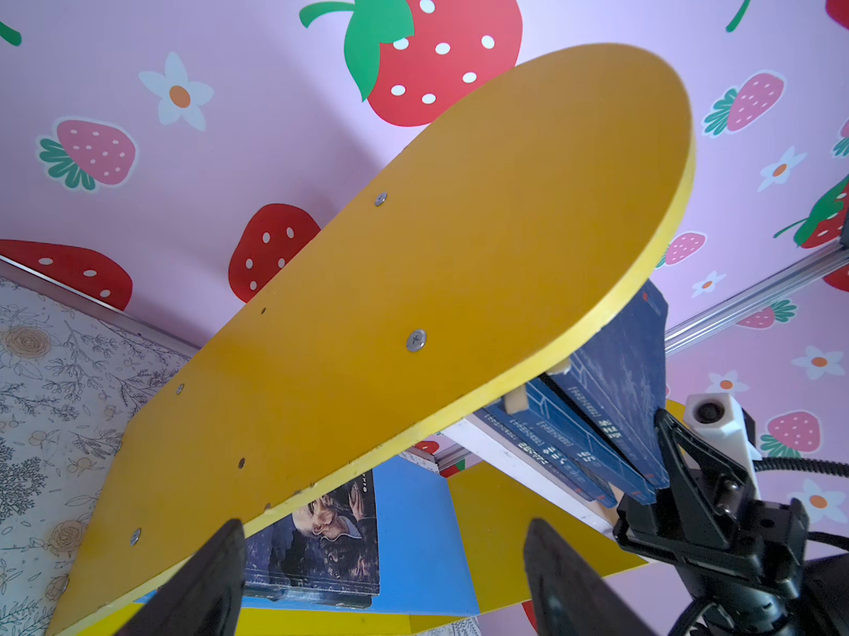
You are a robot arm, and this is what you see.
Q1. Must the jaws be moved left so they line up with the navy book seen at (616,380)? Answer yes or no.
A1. No.

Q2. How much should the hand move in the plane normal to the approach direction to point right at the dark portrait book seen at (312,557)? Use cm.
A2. You'd move 6.5 cm to the left and 22.3 cm down.

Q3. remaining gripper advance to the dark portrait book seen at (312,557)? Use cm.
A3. 14.1 cm in the pointing direction.

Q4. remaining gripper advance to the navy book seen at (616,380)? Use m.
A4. The navy book seen at (616,380): 0.099 m.

